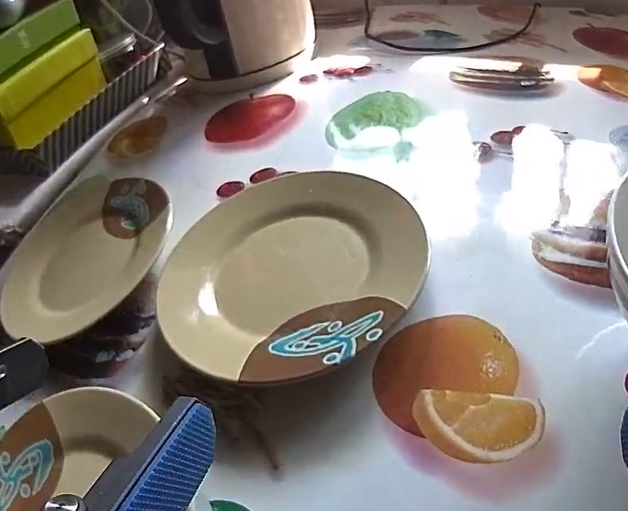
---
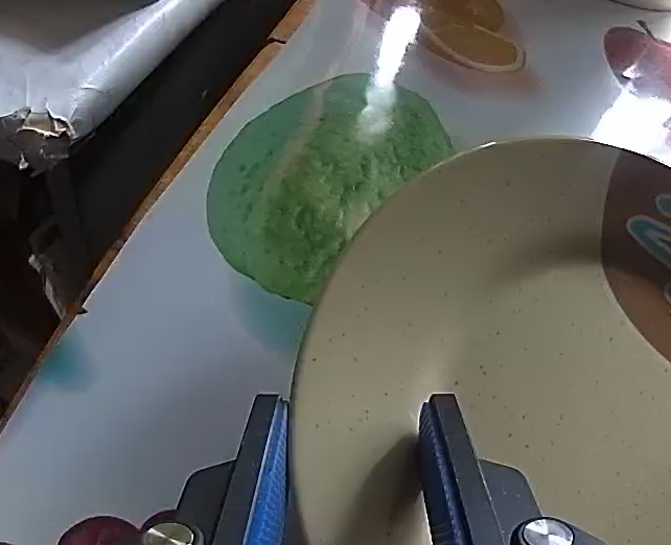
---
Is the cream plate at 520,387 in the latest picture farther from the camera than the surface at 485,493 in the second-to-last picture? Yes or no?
no
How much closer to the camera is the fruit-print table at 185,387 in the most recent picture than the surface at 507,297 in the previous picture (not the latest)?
81 millimeters
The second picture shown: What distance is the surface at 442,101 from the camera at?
approx. 210 millimeters
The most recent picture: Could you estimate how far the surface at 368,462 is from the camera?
approx. 116 millimeters
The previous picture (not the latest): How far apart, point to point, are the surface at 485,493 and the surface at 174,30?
approx. 397 millimeters
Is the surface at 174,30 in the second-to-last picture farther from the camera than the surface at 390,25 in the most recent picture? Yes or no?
yes
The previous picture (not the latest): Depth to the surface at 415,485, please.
approx. 174 millimeters
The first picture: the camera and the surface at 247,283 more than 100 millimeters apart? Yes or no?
yes
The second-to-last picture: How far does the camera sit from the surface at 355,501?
approx. 176 millimeters
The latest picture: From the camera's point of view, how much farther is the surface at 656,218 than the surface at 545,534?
approx. 77 millimeters
